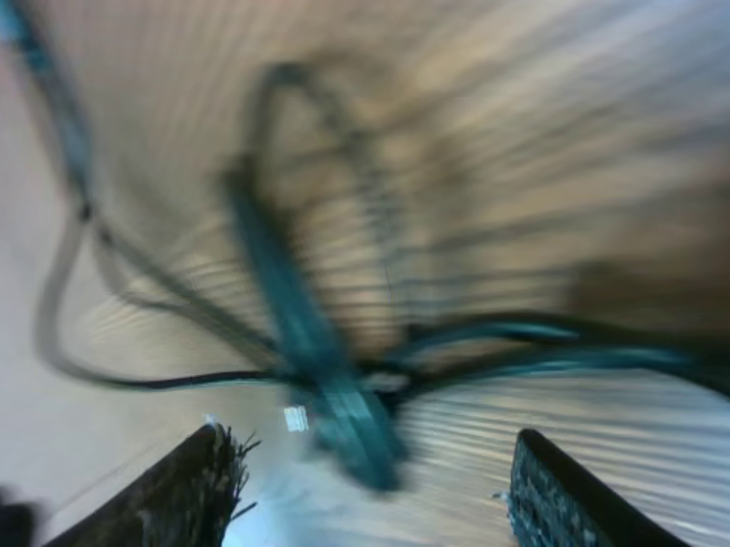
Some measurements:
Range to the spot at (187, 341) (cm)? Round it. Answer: About 34 centimeters
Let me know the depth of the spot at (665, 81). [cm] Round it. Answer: About 7 centimeters
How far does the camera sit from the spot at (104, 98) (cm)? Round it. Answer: About 24 centimeters
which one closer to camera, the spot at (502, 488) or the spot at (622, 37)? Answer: The spot at (622, 37)
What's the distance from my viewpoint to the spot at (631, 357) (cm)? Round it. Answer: About 10 centimeters
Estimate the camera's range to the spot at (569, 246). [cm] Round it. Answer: About 10 centimeters
